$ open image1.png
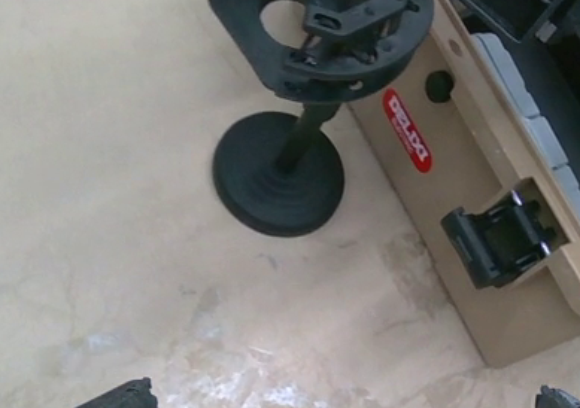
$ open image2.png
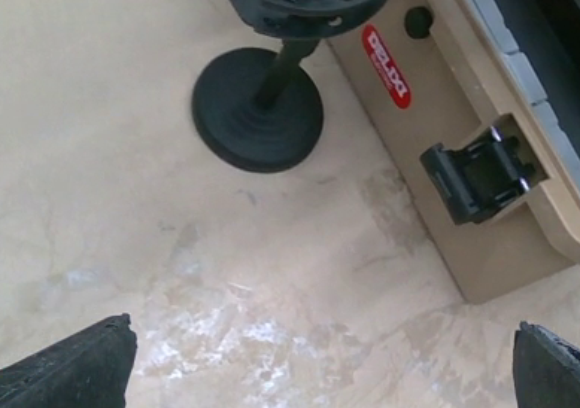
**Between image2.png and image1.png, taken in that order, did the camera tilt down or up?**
up

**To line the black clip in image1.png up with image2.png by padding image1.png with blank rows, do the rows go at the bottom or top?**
bottom

